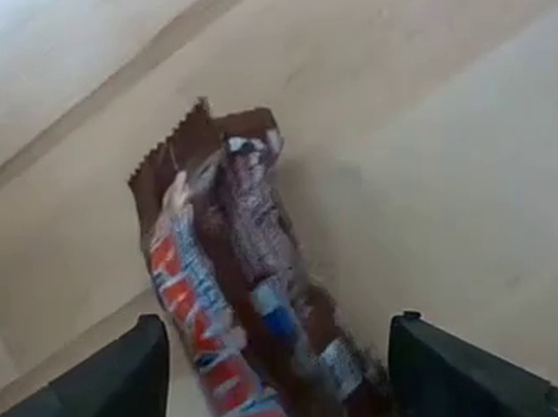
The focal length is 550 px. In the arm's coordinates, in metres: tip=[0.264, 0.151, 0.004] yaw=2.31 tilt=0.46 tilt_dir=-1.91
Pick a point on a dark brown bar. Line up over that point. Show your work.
Dark brown bar: at (261, 340)
Where the gripper would land: (281, 338)
Offset right in the image ≈ -0.002 m
Offset up in the image ≈ 0.001 m
Image right, in the arm's axes = (cos(yaw), sin(yaw)) = (cos(2.31), sin(2.31)) = (-0.674, 0.739)
Image up, in the arm's axes = (-sin(yaw), cos(yaw)) = (-0.739, -0.674)
Move = offset right * image right + offset up * image up = -0.002 * (-0.674, 0.739) + 0.001 * (-0.739, -0.674) = (0.001, -0.002) m
New position = tip + move = (0.264, 0.151) + (0.001, -0.002) = (0.265, 0.149) m
Distance to move = sqrt(0.001^2 + (-0.002)^2) = 0.002 m
Already lined up (within 0.02 m)? 0.002 < 0.02, so yes
